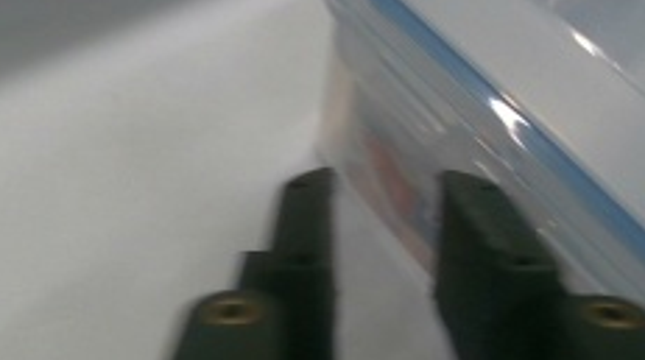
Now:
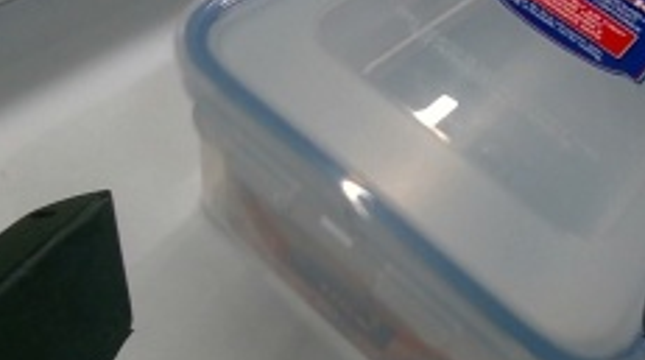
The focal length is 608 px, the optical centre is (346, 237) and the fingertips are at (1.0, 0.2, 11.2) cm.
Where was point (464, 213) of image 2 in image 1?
out of view
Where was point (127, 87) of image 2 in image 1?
[246, 22]
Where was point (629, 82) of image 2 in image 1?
out of view
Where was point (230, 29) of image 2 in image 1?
out of view
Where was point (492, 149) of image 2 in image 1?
out of view
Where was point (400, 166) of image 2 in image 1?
[578, 107]
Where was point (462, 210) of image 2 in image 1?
out of view
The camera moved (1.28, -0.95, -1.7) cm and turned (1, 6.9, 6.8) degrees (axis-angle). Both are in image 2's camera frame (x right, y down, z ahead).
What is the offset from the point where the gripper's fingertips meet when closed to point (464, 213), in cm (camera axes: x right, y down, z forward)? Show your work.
Same point in image 1: out of view, so can't triangulate
Estimated depth ≈ 11.9 cm
Right of the camera = (x − centre x) × depth / focal length = (464 − 346) × 11.9 / 608 = 2.3 cm
Down from the camera = (y − centre y) × depth / focal length = (213 − 237) × 11.9 / 608 = -0.5 cm
Offset = (right, down, depth) − fingertips = (2.3, -0.5, 11.9) − (1.0, 0.2, 11.2) = (1.3, -0.7, 0.7) cm
Would closing now pinch that exact spot? maybe
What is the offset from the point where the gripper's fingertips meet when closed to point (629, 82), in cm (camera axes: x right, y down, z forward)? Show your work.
Same point in image 1: out of view, so can't triangulate
Estimated depth ≈ 14.8 cm
Right of the camera = (x − centre x) × depth / focal length = (629 − 346) × 14.8 / 608 = 6.9 cm
Down from the camera = (y − centre y) × depth / focal length = (82 − 237) × 14.8 / 608 = -3.8 cm
Offset = (right, down, depth) − fingertips = (6.9, -3.8, 14.8) − (1.0, 0.2, 11.2) = (5.9, -4.0, 3.6) cm
Would closing now pinch that exact spot? no
